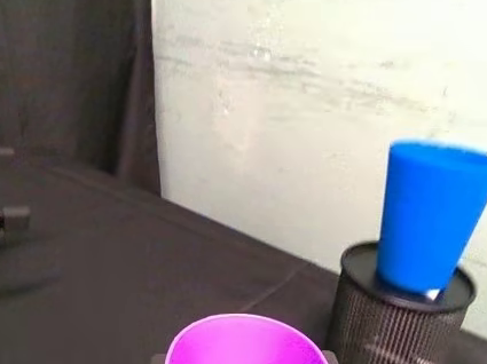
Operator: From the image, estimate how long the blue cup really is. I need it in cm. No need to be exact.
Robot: 10 cm.
